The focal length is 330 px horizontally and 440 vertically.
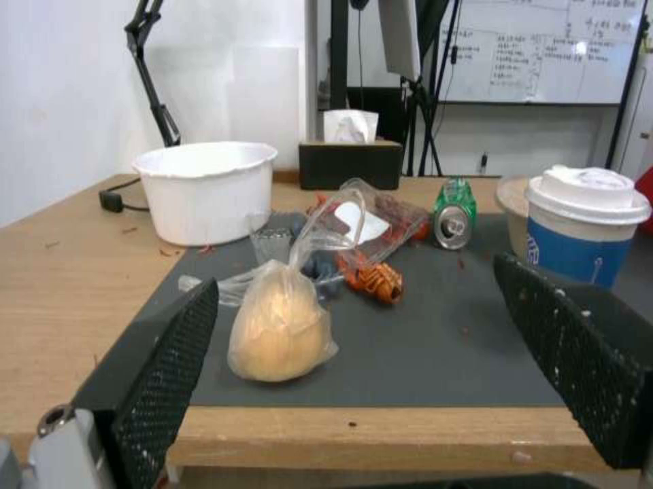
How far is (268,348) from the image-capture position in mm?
266

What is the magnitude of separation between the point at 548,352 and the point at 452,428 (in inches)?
7.15

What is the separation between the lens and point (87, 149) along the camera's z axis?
0.845 metres

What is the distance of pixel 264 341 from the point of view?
0.265 metres

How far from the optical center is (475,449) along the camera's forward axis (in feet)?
0.791

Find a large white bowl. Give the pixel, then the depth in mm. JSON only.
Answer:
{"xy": [203, 186], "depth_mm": 465}

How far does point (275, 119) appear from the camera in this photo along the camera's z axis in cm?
78.0

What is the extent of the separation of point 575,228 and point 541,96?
2714mm

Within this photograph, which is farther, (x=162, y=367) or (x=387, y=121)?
(x=387, y=121)

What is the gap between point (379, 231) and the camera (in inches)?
17.67

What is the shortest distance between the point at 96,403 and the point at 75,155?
1.000 m

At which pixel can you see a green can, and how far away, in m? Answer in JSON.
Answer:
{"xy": [455, 213], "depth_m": 0.490}

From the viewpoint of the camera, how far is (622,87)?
95.58 inches

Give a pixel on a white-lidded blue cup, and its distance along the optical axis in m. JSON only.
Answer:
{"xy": [585, 223], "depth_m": 0.264}

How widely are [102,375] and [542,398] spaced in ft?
1.030

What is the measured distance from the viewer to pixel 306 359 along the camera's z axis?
10.90 inches

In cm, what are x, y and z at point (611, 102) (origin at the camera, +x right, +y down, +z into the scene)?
(216.7, -82.7, 246.2)

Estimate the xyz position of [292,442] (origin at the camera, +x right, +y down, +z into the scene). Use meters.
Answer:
(-0.024, 0.108, 0.245)

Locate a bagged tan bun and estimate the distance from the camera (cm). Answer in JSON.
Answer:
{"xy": [278, 333], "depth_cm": 26.5}

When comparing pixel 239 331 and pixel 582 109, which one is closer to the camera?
pixel 239 331

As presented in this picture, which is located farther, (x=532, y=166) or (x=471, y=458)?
(x=532, y=166)
